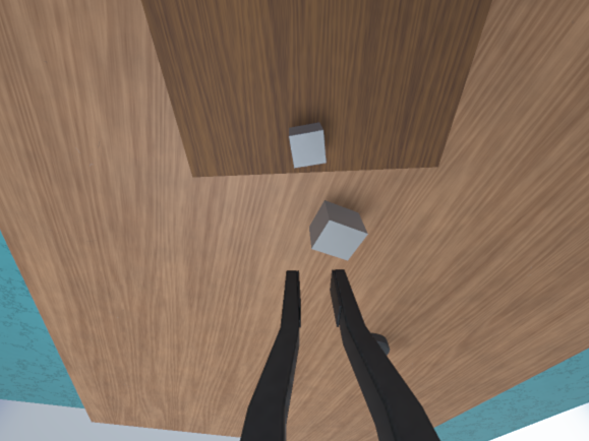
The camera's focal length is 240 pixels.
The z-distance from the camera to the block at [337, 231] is 301 mm.
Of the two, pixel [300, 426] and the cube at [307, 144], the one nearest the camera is the cube at [307, 144].
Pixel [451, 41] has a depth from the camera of 232 mm.
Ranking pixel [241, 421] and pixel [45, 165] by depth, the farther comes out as pixel [241, 421].
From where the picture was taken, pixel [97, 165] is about 295 mm away.
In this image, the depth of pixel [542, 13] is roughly 222 mm.
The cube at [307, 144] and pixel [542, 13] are 243 mm apart.
